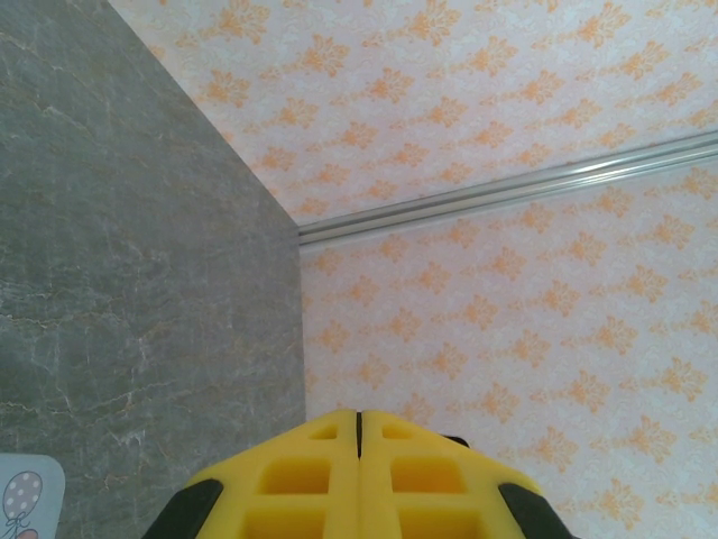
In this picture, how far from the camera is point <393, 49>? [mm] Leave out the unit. 500
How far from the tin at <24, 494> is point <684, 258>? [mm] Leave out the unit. 791
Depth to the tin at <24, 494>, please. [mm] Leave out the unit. 173
